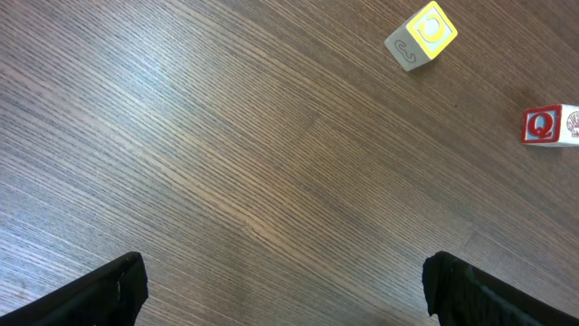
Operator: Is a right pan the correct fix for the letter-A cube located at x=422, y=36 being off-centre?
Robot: Yes.
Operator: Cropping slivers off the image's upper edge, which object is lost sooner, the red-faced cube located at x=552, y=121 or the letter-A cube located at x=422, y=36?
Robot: The letter-A cube.
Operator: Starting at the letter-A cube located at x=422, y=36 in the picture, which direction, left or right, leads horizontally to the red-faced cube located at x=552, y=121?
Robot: Right.
